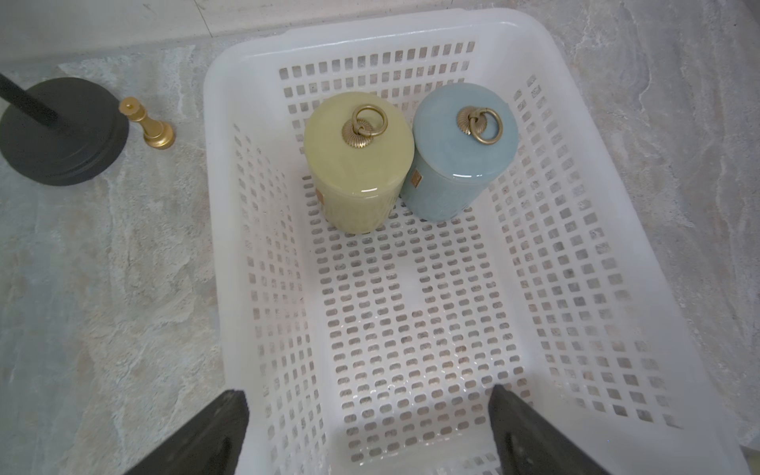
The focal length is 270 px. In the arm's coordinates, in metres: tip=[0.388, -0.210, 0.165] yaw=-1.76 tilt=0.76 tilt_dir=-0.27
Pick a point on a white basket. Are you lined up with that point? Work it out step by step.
White basket: pixel (376, 329)
Going straight down, the gripper lands at: (359, 357)
Error right in the image ≈ 0.015 m
Error up in the image ≈ 0.022 m
Image right, in the arm's axes = (cos(yaw), sin(yaw)) = (cos(-1.76), sin(-1.76)) = (-0.188, -0.982)
Image up, in the arm's axes = (-sin(yaw), cos(yaw)) = (0.982, -0.188)
Move = error right × image right + error up × image up = 0.015 × (-0.188, -0.982) + 0.022 × (0.982, -0.188) = (0.019, -0.019) m
New position = tip + move = (0.388, -0.210) + (0.019, -0.019) = (0.407, -0.229) m
Length of the move = √(0.019² + (-0.019)²) = 0.027 m
Lined up (within 0.02 m)? 0.027 ≥ 0.02, so no
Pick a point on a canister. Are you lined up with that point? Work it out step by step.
Canister: pixel (465, 126)
Going straight down, the gripper lands at: (359, 357)
Error right in the image ≈ 0.071 m
Error up in the image ≈ 0.150 m
Image right, in the arm's axes = (cos(yaw), sin(yaw)) = (cos(-1.76), sin(-1.76)) = (-0.188, -0.982)
Image up, in the arm's axes = (-sin(yaw), cos(yaw)) = (0.982, -0.188)
Move = error right × image right + error up × image up = 0.071 × (-0.188, -0.982) + 0.150 × (0.982, -0.188) = (0.134, -0.098) m
New position = tip + move = (0.388, -0.210) + (0.134, -0.098) = (0.522, -0.308) m
Length of the move = √(0.134² + (-0.098)²) = 0.166 m
Lined up (within 0.02 m)? 0.166 ≥ 0.02, so no
